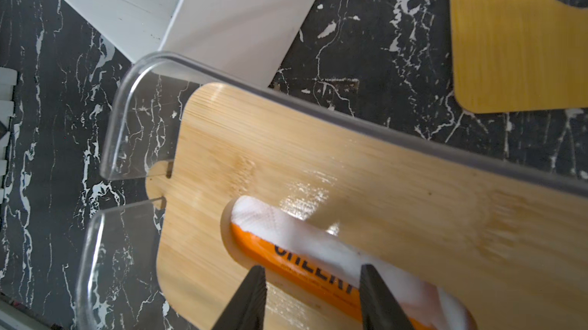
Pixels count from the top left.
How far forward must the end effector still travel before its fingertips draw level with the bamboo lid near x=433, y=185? 6 millimeters
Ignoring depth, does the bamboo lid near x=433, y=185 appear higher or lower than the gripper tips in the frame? higher
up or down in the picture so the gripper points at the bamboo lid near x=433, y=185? up
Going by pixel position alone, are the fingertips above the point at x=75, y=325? yes
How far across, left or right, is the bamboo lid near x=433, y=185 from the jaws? 39 millimeters right
